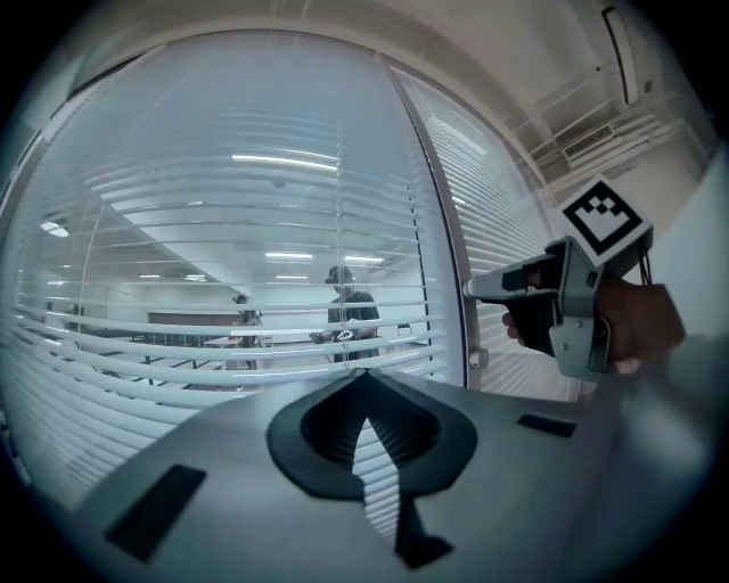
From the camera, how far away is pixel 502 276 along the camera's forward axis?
15.0 centimetres

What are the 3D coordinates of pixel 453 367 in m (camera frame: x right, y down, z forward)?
(0.116, 0.102, 0.201)

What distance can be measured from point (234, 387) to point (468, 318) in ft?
0.918

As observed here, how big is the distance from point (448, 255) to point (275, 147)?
275mm

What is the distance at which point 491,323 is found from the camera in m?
0.253

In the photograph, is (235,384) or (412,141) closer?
(235,384)

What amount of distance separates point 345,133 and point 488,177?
44.8 cm

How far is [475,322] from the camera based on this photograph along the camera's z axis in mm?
220

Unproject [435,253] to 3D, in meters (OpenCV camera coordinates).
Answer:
(0.097, -0.051, 0.227)

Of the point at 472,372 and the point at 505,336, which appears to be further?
the point at 505,336

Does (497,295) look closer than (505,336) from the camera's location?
Yes

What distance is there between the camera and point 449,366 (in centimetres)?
20.0

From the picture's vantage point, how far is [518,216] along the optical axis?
1.434 feet

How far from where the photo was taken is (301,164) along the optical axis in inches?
6.96

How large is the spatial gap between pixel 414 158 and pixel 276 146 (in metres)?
0.222

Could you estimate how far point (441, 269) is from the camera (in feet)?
0.736

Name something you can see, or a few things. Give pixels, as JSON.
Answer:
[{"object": "standing person", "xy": [349, 317]}]

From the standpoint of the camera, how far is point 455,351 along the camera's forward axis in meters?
0.206
